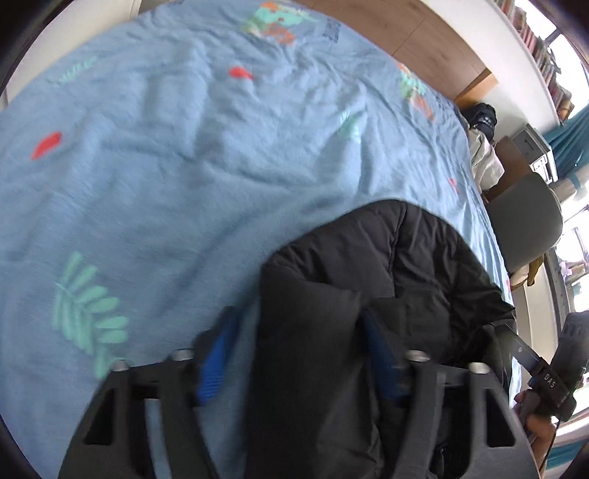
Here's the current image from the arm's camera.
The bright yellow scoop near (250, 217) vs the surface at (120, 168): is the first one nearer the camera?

This image doesn't seem to have a bright yellow scoop in it.

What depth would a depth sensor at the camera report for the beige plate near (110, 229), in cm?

I can't answer that: there isn't a beige plate in the photo.

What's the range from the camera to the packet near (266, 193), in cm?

I can't spot any packet.

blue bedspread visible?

Yes.

